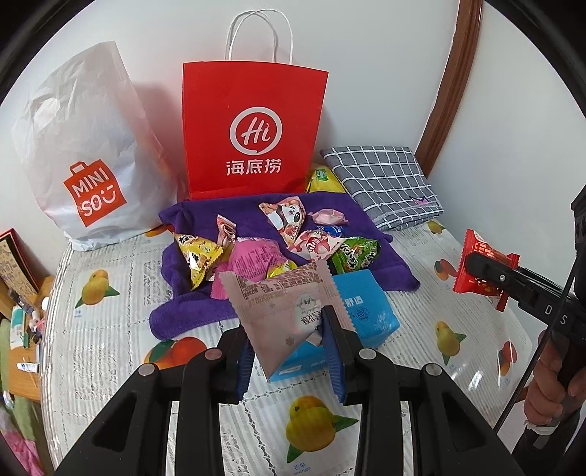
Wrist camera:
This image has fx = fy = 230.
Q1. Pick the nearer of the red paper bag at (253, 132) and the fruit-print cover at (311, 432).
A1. The fruit-print cover.

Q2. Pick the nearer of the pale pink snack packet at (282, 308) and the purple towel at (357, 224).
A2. The pale pink snack packet.

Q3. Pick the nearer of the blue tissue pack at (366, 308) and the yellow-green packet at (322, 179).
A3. The blue tissue pack.

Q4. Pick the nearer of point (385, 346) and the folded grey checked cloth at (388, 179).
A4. Point (385, 346).

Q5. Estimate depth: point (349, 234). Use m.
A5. About 0.402 metres.

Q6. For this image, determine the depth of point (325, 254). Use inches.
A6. About 12.8 inches.

